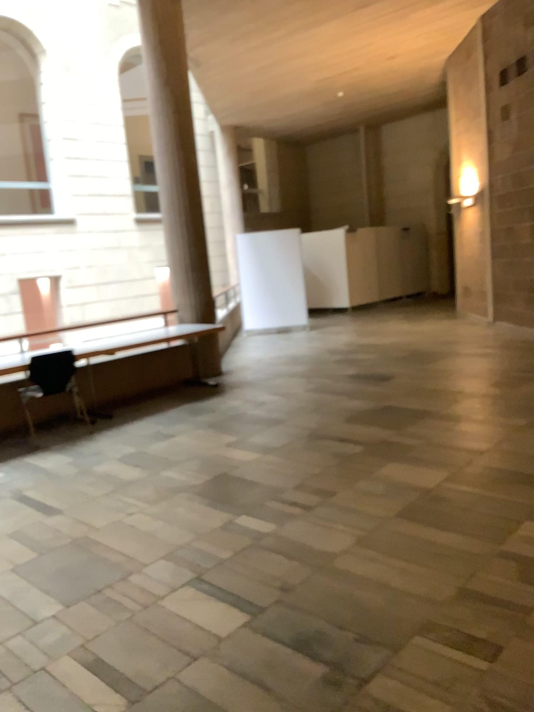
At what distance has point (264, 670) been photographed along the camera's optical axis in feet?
7.11

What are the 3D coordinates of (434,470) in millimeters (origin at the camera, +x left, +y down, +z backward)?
(-1078, 755, -3904)

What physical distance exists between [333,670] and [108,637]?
0.94 metres

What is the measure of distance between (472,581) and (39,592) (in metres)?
2.00

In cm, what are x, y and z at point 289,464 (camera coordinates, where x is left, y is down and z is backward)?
(-15, 78, -426)

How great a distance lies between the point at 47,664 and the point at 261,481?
1.90 metres

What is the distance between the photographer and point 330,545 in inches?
120

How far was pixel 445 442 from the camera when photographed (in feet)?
14.4

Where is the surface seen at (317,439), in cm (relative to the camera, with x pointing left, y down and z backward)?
(-39, 67, -473)

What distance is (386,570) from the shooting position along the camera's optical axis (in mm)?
2758

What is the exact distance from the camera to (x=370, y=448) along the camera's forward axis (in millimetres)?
4426

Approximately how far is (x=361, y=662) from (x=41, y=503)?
100 inches

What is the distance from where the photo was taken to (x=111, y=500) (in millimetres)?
3881

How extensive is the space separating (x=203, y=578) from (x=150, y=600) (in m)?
0.27

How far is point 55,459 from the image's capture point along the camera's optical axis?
4852 millimetres

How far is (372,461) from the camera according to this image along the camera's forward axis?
4.16 m

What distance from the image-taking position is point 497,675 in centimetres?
205
